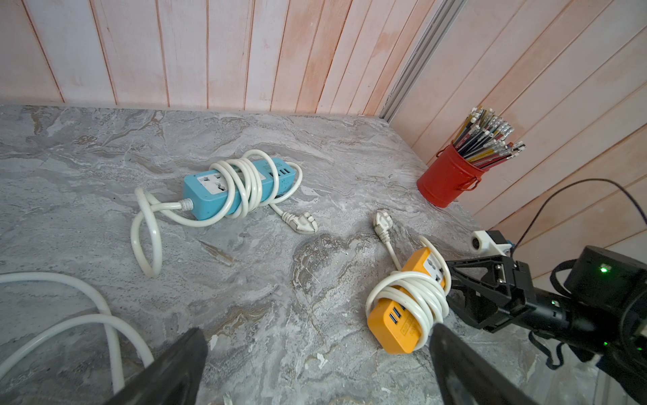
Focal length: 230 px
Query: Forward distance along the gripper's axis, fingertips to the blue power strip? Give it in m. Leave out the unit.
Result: 0.181
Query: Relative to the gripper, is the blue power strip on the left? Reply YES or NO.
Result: YES
